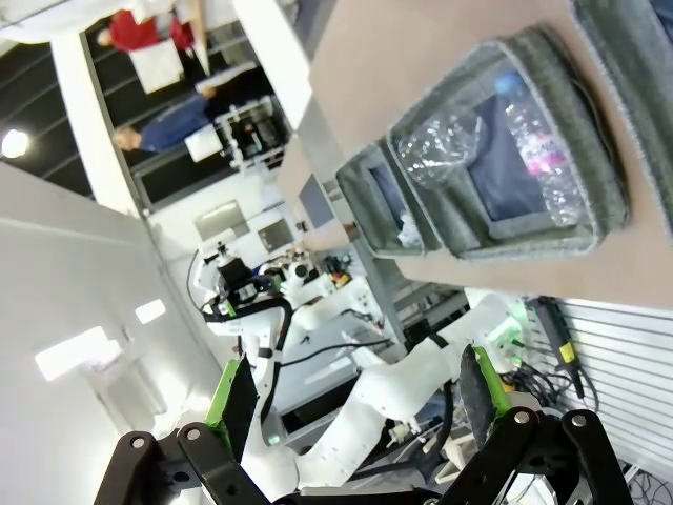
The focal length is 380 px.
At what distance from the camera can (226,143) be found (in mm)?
4838

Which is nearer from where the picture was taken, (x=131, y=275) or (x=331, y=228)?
(x=331, y=228)

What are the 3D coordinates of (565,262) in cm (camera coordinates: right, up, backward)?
(29.6, 0.0, -43.8)

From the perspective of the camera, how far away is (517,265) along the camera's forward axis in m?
0.539

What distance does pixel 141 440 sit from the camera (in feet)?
0.296

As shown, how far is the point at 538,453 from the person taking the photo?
84mm

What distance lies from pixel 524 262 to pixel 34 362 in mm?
2572

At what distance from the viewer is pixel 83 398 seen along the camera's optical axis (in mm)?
2129

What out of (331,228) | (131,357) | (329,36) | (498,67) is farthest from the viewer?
(131,357)

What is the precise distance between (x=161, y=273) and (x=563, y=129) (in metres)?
5.838

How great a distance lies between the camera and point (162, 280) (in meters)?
5.283

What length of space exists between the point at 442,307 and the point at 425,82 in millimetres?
1679

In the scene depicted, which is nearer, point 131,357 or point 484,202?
point 484,202

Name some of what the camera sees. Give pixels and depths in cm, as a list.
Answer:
- cup (446,148): 53.5 cm

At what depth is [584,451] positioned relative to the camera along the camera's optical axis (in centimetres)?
7.4

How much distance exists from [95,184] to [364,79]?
5.473 meters

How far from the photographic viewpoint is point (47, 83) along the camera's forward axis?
3.911m

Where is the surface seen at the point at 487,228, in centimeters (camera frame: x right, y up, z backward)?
(22.6, 5.0, -54.5)
